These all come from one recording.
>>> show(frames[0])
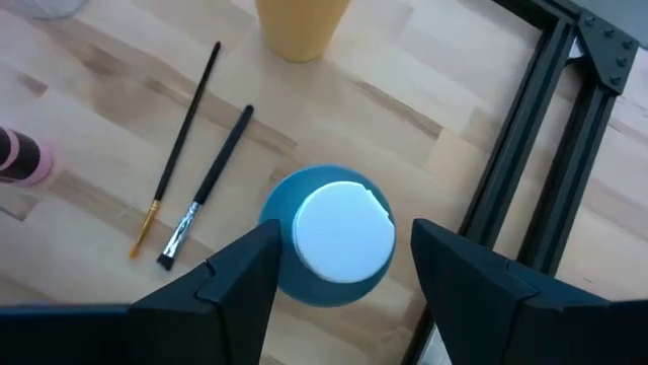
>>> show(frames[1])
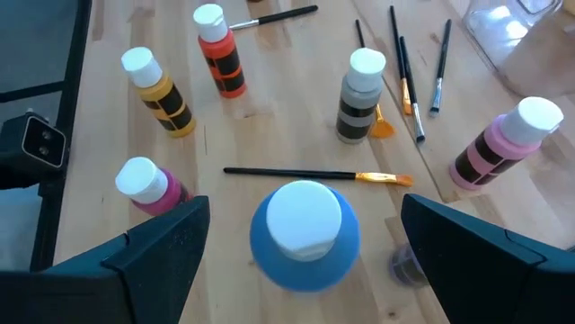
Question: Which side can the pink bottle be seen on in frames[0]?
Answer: Left

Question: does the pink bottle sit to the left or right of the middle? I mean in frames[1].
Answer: Right

